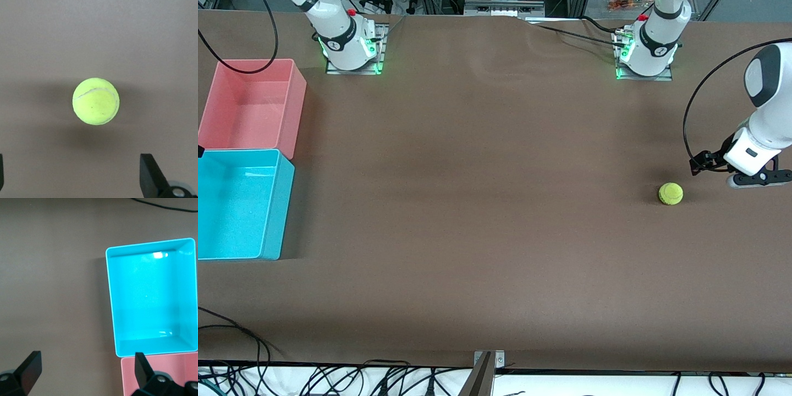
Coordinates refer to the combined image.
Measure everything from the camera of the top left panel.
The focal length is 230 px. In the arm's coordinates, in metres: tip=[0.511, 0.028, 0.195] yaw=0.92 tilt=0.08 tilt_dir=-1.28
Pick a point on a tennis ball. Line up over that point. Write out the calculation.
Tennis ball: at (95, 101)
Going straight down, the gripper lands at: (84, 100)
Offset right in the image ≈ 0.014 m
Offset up in the image ≈ 0.000 m
Image right, in the arm's axes = (cos(yaw), sin(yaw)) = (cos(0.92), sin(0.92)) = (0.606, 0.796)
Image up, in the arm's axes = (-sin(yaw), cos(yaw)) = (-0.796, 0.606)
Move = offset right × image right + offset up × image up = 0.014 × (0.606, 0.796) + 0.000 × (-0.796, 0.606) = (0.008, 0.011) m
Target = tip + move = (0.511, 0.028) + (0.008, 0.011) = (0.519, 0.039) m
Distance to move = √(0.008² + 0.011²) = 0.014 m
Lined up already (within 0.02 m)? 0.014 < 0.02, so yes
